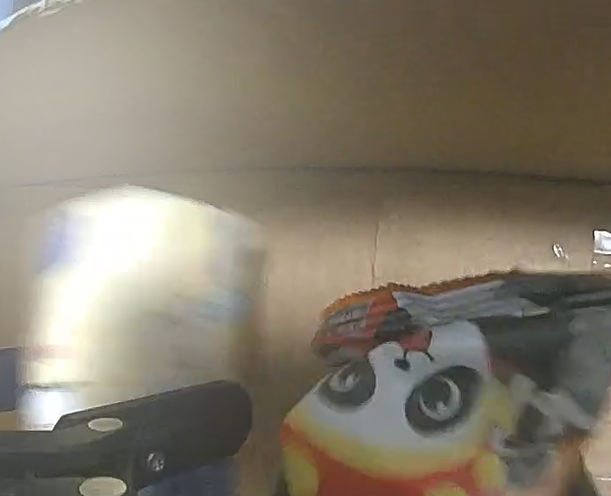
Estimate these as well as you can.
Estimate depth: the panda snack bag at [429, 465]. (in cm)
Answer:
Depth: 8.3 cm.
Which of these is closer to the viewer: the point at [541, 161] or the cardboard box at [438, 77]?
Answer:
It looks like the cardboard box at [438, 77] is nearer.
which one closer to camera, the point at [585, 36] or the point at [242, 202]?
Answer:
The point at [585, 36], I think.
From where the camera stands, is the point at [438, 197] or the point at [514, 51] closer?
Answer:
The point at [514, 51] is in front.
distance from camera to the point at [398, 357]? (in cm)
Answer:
The point at [398, 357] sits about 9.0 cm away.
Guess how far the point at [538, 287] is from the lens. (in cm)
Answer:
Approximately 8.5 cm.
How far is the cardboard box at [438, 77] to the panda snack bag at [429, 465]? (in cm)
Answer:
~6.9 cm
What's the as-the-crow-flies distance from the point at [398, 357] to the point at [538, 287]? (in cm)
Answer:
Best guess: 2.7 cm.
